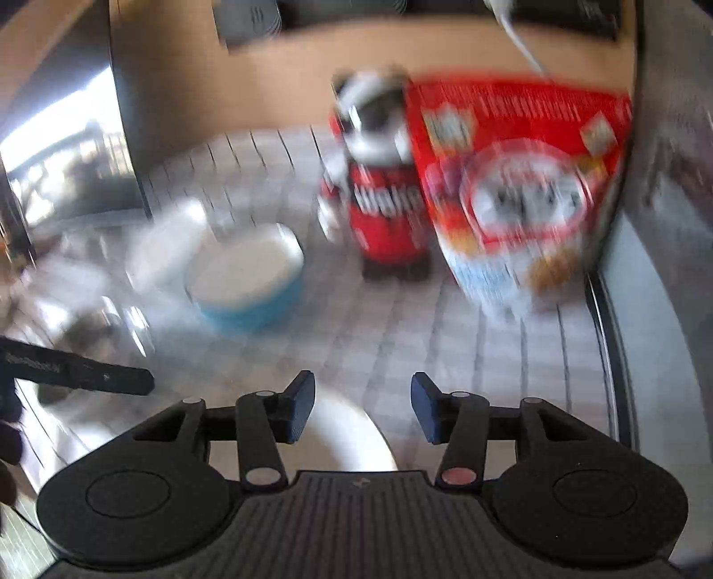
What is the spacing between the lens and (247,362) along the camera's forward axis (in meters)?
0.343

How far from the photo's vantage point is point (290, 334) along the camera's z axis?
1.199ft

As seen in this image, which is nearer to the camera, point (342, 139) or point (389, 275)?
point (342, 139)

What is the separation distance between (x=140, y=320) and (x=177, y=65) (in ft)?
1.328

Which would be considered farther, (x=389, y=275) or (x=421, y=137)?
(x=389, y=275)

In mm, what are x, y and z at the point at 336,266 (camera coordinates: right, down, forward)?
(-35, -46, 443)

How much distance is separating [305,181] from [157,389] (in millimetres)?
343

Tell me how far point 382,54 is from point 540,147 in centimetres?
21.6

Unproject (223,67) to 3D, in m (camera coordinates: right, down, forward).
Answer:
(-0.203, -0.341, 0.369)

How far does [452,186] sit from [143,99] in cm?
55.5

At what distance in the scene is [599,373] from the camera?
10.86 inches

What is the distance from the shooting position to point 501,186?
27.6cm

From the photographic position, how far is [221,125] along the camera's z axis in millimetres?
436

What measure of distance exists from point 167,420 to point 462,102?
0.290 metres

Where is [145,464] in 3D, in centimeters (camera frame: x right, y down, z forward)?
(-4.4, 3.3, 5.1)

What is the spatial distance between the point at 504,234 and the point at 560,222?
0.064 metres

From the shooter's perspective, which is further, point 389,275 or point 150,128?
point 150,128

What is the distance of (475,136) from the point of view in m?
0.255

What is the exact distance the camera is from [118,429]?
0.283m

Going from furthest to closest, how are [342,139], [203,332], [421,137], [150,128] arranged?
1. [150,128]
2. [203,332]
3. [342,139]
4. [421,137]

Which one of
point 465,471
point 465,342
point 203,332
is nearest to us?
point 465,471

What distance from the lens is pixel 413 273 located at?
1.315 ft

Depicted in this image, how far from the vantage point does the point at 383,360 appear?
329 millimetres
